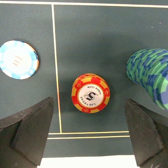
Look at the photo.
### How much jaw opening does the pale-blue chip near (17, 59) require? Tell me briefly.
40 mm, roughly.

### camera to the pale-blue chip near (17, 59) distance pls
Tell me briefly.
Approximately 141 mm.

